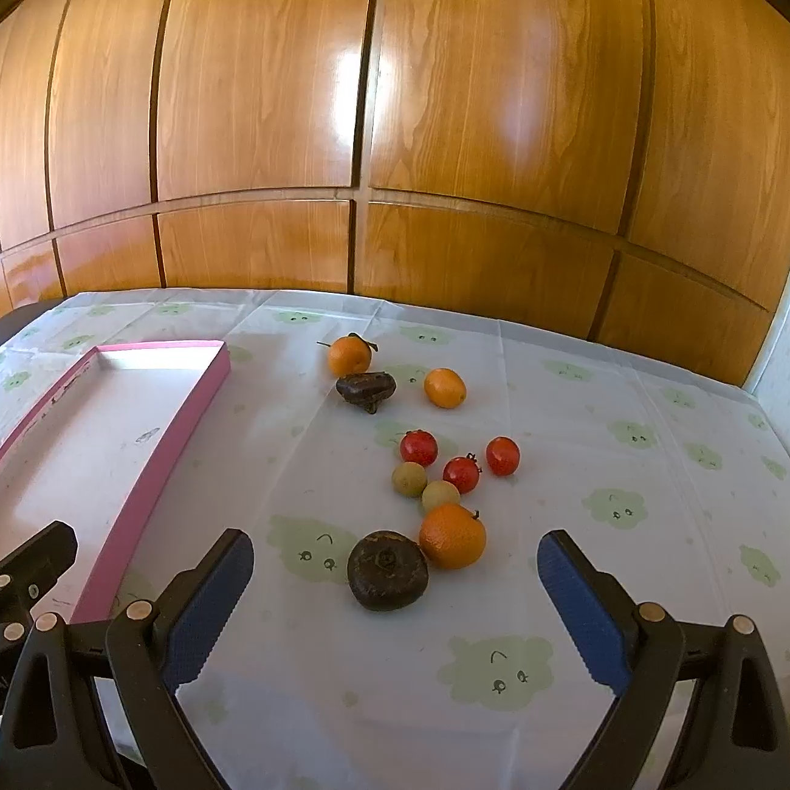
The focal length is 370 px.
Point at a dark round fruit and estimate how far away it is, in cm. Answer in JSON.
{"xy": [387, 568], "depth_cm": 18.5}
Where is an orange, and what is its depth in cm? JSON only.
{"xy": [451, 535], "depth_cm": 19.8}
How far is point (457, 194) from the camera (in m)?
0.432
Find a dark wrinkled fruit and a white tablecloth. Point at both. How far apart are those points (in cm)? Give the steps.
Dark wrinkled fruit: pixel (366, 386), depth: about 30.8 cm
White tablecloth: pixel (614, 425), depth: about 34.5 cm
Difference across the image: about 25.6 cm
Depth difference = 34.5 - 30.8 = 3.7 cm
Distance = sqrt(difference across the image^2 + depth difference^2) = sqrt(25.6^2 + 3.7^2) = 25.9 cm
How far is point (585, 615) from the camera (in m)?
0.074
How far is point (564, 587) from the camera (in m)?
0.089
